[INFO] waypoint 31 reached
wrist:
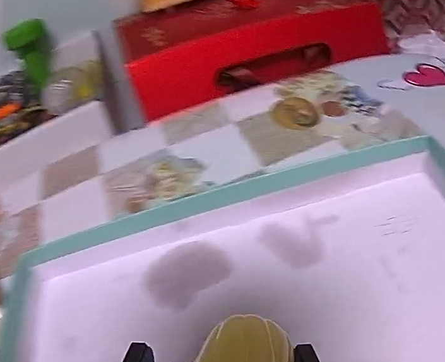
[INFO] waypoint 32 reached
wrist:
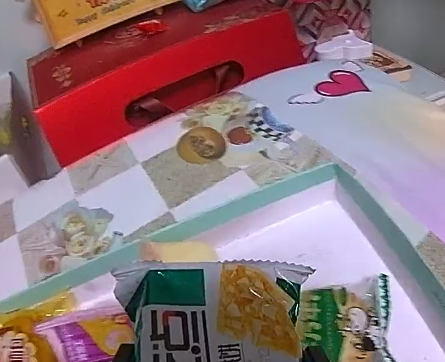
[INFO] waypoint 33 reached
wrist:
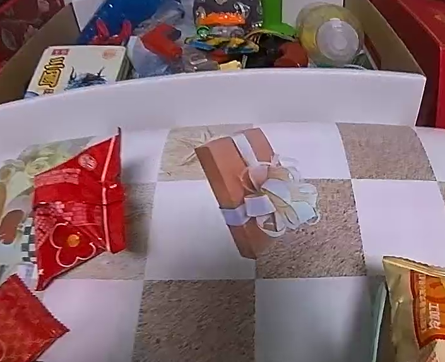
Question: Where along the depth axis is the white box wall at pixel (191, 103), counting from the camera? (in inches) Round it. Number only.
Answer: 12

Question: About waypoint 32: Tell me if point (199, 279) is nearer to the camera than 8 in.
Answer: yes

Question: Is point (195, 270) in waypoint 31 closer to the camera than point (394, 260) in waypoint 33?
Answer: no

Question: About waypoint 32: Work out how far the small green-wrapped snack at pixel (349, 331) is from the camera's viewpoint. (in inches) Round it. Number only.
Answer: 6

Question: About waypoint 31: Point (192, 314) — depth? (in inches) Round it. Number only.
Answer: 8

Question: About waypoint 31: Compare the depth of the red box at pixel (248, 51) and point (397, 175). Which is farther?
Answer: red box at pixel (248, 51)

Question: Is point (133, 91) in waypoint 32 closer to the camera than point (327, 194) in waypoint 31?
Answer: no

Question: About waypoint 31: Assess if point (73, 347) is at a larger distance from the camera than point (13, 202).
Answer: no

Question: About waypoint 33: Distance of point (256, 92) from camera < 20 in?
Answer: yes

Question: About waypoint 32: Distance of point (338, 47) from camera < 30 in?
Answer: yes

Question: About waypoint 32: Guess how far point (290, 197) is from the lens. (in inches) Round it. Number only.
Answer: 9

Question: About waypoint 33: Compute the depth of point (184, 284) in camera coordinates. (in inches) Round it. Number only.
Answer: 8

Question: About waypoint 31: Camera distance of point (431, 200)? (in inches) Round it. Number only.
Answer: 9

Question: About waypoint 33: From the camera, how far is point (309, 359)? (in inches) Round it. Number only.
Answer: 7

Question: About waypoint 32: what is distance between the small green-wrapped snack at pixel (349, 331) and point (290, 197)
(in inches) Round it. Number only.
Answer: 4

